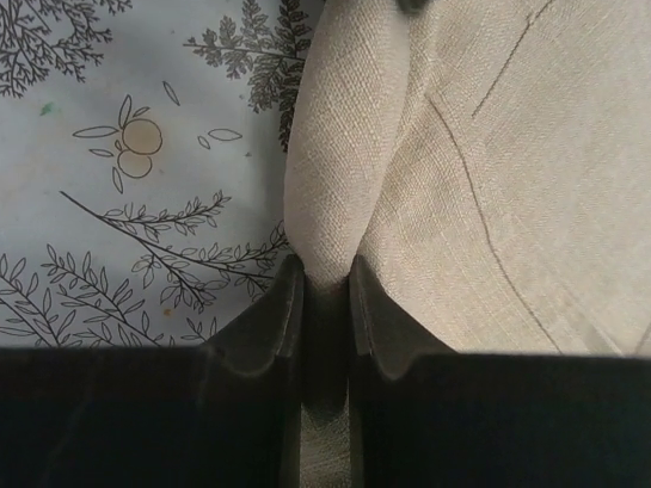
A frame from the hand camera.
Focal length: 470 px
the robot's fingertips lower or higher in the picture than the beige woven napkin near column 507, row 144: lower
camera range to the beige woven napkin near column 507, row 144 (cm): 16.7
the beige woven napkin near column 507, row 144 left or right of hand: right
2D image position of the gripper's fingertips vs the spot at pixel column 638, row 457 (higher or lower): higher
